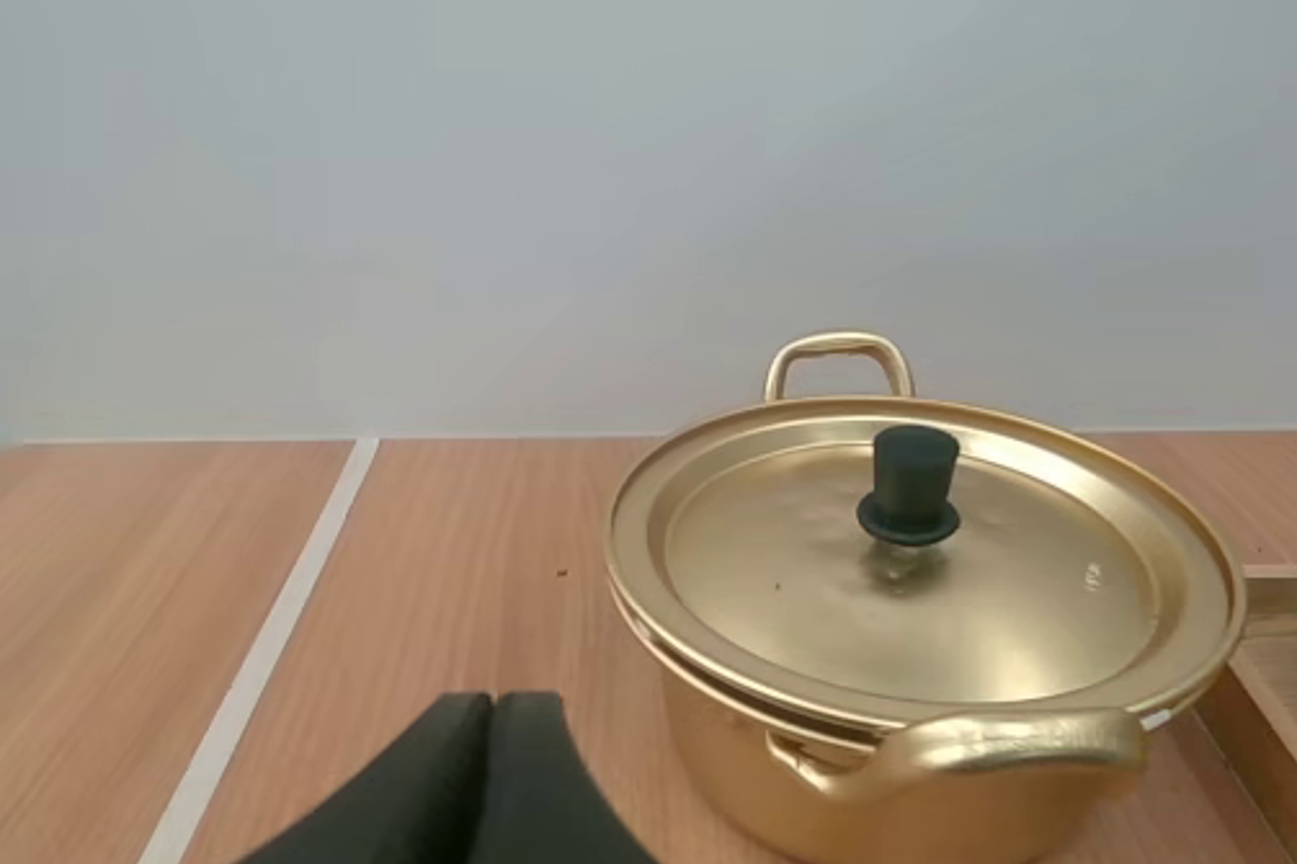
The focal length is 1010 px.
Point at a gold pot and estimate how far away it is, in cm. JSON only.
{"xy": [924, 646], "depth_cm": 24.3}
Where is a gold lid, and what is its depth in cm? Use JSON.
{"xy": [1079, 589], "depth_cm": 26.0}
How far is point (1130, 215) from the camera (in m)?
0.435
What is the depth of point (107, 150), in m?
0.436
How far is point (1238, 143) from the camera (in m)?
0.418
